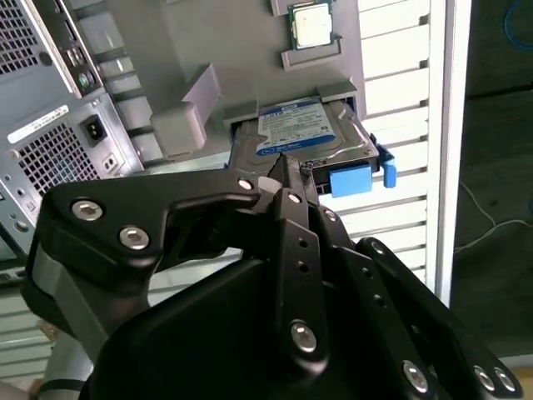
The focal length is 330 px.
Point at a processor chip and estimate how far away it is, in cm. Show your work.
Pixel: (311, 21)
Edges: (292, 28), (331, 23)
Size in pixels = sqrt((331 - 292)^2 + (28 - 23)^2) = 39 px
Real size ≈ 3.5 cm
Depth = focal length * real size / size in pixels = 330 * 3.5 / 39 = 29.6 cm
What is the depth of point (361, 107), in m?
0.337
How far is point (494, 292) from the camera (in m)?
1.674
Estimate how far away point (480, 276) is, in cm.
161.1
